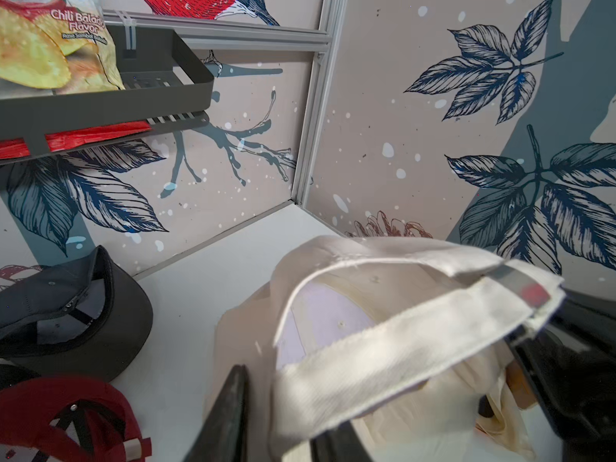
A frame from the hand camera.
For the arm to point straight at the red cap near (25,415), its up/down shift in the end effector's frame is 0.165 metres down.
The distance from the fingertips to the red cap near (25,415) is 0.291 metres.
